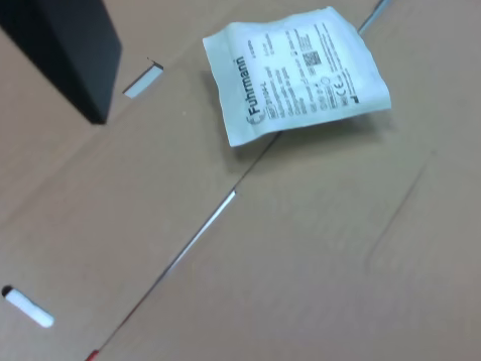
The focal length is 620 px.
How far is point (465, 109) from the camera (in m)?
0.355
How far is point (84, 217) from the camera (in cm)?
28.9
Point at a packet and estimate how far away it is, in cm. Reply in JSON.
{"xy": [293, 74], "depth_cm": 32.2}
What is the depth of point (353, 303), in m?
0.276
